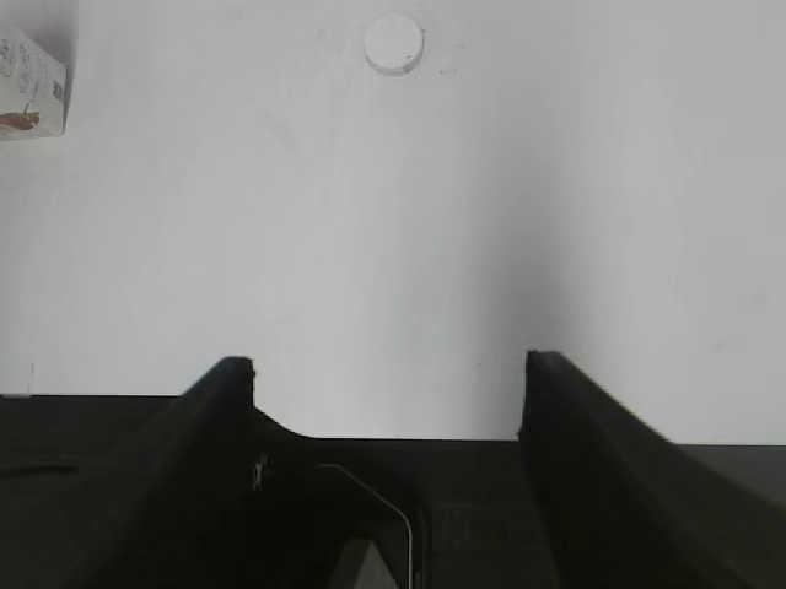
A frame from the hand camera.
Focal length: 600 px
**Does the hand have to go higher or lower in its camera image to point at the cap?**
Up

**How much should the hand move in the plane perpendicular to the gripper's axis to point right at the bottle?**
21.7 cm to the left and 2.2 cm up

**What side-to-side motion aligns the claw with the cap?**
0.9 cm to the right

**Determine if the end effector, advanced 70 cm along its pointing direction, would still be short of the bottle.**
No

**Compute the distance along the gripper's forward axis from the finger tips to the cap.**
Approx. 32.4 cm

